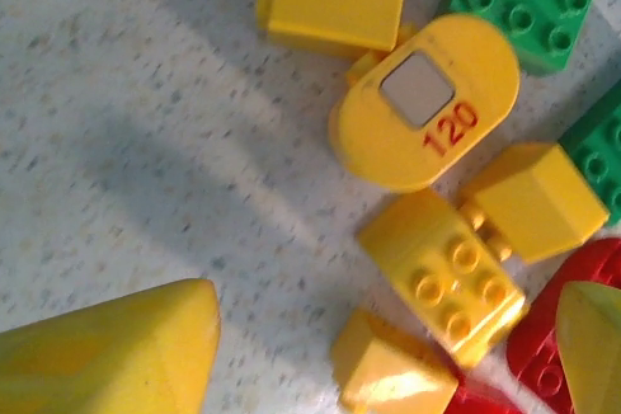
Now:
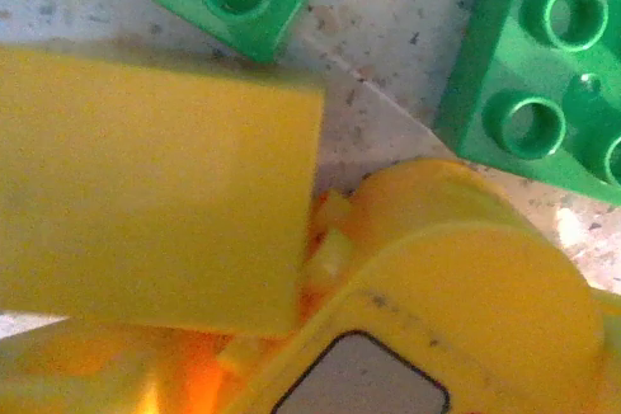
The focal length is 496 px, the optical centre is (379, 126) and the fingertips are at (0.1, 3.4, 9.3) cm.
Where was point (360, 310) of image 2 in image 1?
[422, 42]
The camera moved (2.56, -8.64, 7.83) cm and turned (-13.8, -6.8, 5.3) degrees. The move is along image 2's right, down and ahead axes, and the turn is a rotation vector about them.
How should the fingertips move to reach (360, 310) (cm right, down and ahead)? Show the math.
Same point in image 1: (422, 42)
Lens distortion: small
Without the rotation = (422, 42) rotated by (13.8, 6.8, -5.3) degrees = (473, -98)
Disparity in y = -98 − 310 = -408 px
Pixels from centre = -98 − 126 = -224 px
Depth = (focal length × move down − pixels from centre × move ahead) ÷ disparity = (496 × (-8.64) − (-224) × 7.83) ÷ (-408) = (-4285.44 − (-1753.92)) ÷ (-408) = -2531.52 ÷ (-408) = 6.2 cm
Right of the camera = (x − centre x) × depth ÷ focal length = (360 − 379) × 6.2 ÷ 496 = -0.2 cm
Down from the camera = (y − centre y) × depth ÷ focal length = (310 − 126) × 6.2 ÷ 496 = 2.3 cm
Offset = (right, down, depth) − fingertips = (-0.2, 2.3, 6.2) − (0.1, 3.4, 9.3) = (-0.3, -1.1, -3.1) cm
Is that point where the fingertips would close? no
